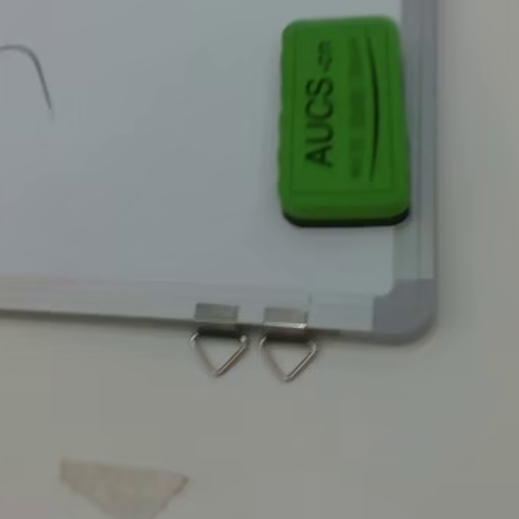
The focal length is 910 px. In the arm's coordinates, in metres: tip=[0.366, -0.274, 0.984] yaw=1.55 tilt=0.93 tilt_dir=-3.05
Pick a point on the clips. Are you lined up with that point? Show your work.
Clips: pixel (286, 318)
Spot straight below the gripper: below the picture
Offset right in the picture ≈ -0.016 m
Offset up in the picture ≈ 0.106 m
Picture right, in the arm's axes = (cos(yaw), sin(yaw)) = (cos(1.55), sin(1.55)) = (0.021, 1.000)
Picture up, in the arm's axes = (-sin(yaw), cos(yaw)) = (-1.000, 0.021)
Move = offset right × picture right + offset up × picture up = -0.016 × (0.021, 1.000) + 0.106 × (-1.000, 0.021) = (-0.106, -0.014) m
Target = tip + move = (0.366, -0.274) + (-0.106, -0.014) = (0.260, -0.288) m
Distance to move = √((-0.106)² + (-0.014)²) = 0.107 m
Lined up (within 0.02 m)? 0.107 ≥ 0.02, so no
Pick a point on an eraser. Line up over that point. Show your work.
Eraser: pixel (345, 119)
Spot straight below the gripper: below the picture
Offset right in the picture ≈ 0.016 m
Offset up in the picture ≈ 0.198 m
Picture right, in the arm's axes = (cos(yaw), sin(yaw)) = (cos(1.55), sin(1.55)) = (0.021, 1.000)
Picture up, in the arm's axes = (-sin(yaw), cos(yaw)) = (-1.000, 0.021)
Move = offset right × picture right + offset up × picture up = 0.016 × (0.021, 1.000) + 0.198 × (-1.000, 0.021) = (-0.198, 0.020) m
Target = tip + move = (0.366, -0.274) + (-0.198, 0.020) = (0.168, -0.254) m
Distance to move = √((-0.198)² + 0.020²) = 0.199 m
Lined up before moving (within 0.02 m)? 0.199 ≥ 0.02, so no
